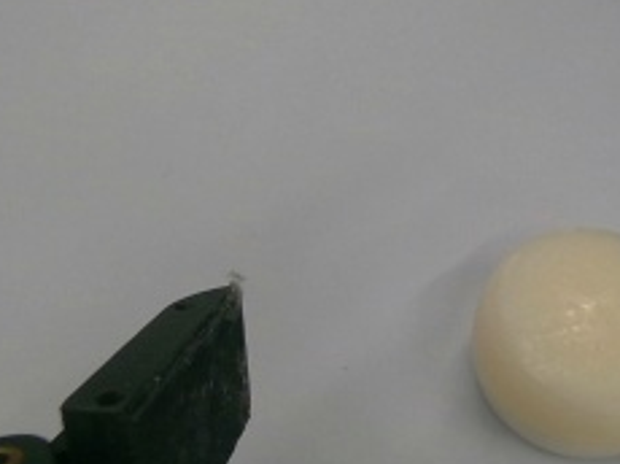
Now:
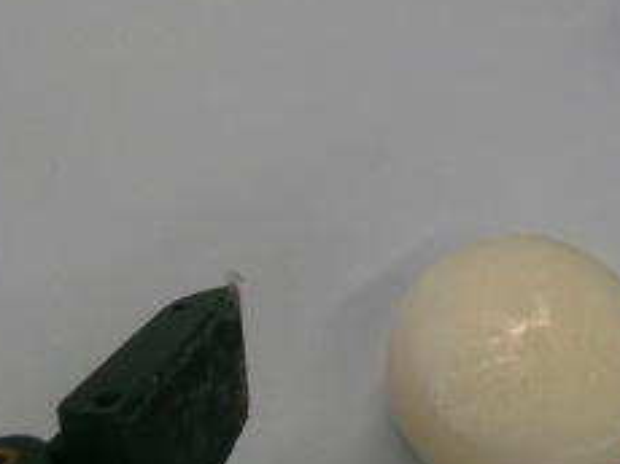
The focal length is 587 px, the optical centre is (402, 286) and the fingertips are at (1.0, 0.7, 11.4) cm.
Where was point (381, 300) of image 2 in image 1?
[463, 285]
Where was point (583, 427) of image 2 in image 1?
out of view
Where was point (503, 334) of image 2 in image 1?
[577, 308]
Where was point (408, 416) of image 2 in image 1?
[494, 373]
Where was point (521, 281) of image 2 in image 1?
[591, 267]
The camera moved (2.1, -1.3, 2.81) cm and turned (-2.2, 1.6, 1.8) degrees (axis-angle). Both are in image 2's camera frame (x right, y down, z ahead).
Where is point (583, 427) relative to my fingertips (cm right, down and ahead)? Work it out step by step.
In image 1: out of view, so can't triangulate
Depth: about 12.8 cm
Right of the camera = (x - centre x) * depth / focal length = (583 - 402) * 12.8 / 587 = 3.9 cm
Down from the camera = (y - centre y) * depth / focal length = (427 - 286) * 12.8 / 587 = 3.1 cm
From the fingertips = (right, down, depth) - fingertips = (3.9, 3.1, 12.8) - (1.0, 0.7, 11.4) = (2.9, 2.4, 1.4) cm
Between the fingers? no
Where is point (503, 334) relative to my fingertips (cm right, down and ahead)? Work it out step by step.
In image 1: (577, 308)
Lens distortion: small
With the camera's turn undone = (577, 308) rotated by (2.2, -1.6, -1.8) degrees = (559, 280)
Shift in x = 559 - 503 = 56 px
Pixels from centre = 559 - 402 = 157 px
Depth = (focal length * move right - pixels from centre * move ahead) / shift = (587 * 2.1 - 157 * 2.81) / 56 = (1232.7 - 441.17) / 56 = 791.53 / 56 = 14.1 cm
Right of the camera = (x - centre x) * depth / focal length = (503 - 402) * 14.1 / 587 = 2.4 cm
Down from the camera = (y - centre y) * depth / focal length = (334 - 286) * 14.1 / 587 = 1.2 cm
From the fingertips = (right, down, depth) - fingertips = (2.4, 1.2, 14.1) - (1.0, 0.7, 11.4) = (1.4, 0.5, 2.7) cm
Between the fingers? no
